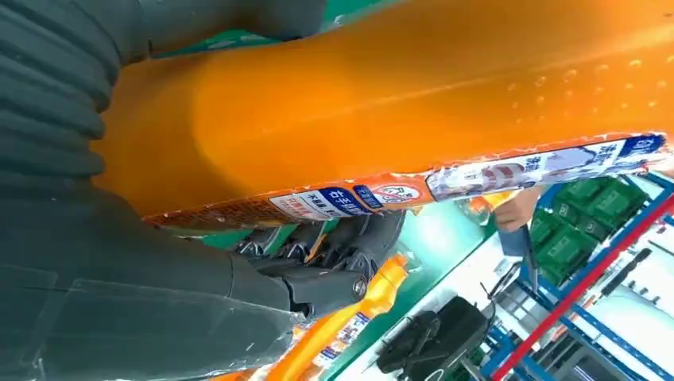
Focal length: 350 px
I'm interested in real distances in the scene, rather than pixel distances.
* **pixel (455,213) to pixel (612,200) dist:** 101 in
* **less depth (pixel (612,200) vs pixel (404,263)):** pixel (404,263)
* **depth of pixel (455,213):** 25 in
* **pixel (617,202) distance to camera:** 96 in
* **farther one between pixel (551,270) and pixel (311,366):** pixel (551,270)
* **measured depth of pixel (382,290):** 20 in
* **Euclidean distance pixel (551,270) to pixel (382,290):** 94 in
